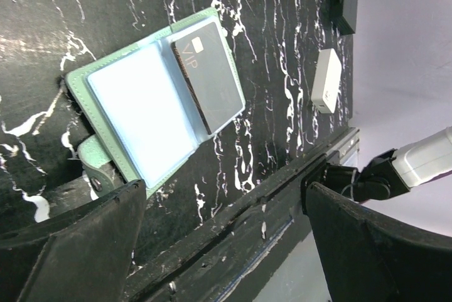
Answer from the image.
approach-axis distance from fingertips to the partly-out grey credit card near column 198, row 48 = 0.13m
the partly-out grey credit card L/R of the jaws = left
